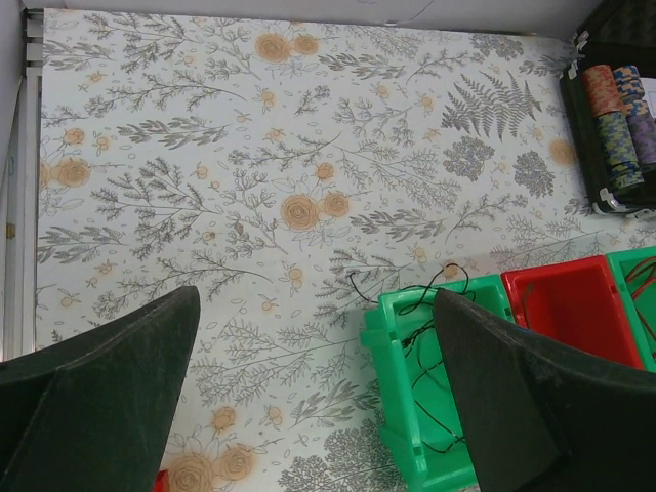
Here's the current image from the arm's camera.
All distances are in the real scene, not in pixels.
Operator: From point (x=498, y=50), how far is point (x=95, y=444)?
Robot: Roughly 62.1cm in a straight line.
Operator: What depth would a depth sensor at the camera report for point (x=443, y=468)?
Robot: The depth is 35.0cm.
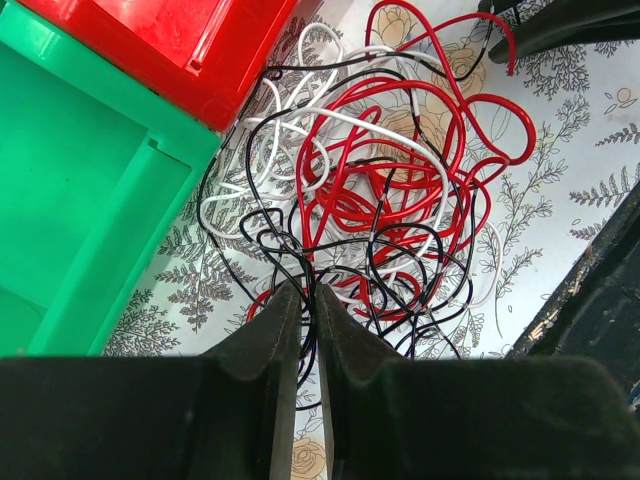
Operator: From point (x=342, y=79), how far is point (x=329, y=324)?
Robot: Roughly 12.6cm in a straight line.
Operator: What depth would a depth sensor at the camera report for point (x=156, y=359)?
Robot: The depth is 3.4cm.
